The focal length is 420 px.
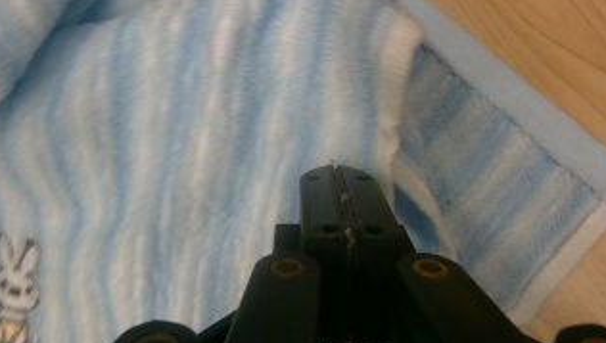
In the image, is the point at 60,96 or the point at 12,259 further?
the point at 12,259

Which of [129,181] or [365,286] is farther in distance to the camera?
[129,181]

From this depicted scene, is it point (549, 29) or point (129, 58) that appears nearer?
point (129, 58)

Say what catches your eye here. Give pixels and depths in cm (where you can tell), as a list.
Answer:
- towel [125, 146]: 13.1 cm
- turned-over hem [405, 98]

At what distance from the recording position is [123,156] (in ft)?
0.434

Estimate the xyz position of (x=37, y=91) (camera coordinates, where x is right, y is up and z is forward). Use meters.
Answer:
(-0.086, 0.026, 0.134)

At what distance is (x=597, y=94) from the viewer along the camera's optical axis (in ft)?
0.477

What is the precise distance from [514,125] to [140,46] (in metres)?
0.126

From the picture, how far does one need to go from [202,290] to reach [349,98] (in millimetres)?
76

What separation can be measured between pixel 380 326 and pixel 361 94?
0.060 metres

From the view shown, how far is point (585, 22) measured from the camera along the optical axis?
0.485 feet

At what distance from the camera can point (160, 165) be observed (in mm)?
129

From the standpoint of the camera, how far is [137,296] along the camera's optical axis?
0.441 ft

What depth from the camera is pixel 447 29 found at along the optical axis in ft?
0.493

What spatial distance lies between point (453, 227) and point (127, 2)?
5.51 inches

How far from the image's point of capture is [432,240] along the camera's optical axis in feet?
0.418

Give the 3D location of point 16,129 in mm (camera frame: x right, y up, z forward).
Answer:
(-94, 14, 134)

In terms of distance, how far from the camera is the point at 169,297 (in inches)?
5.29
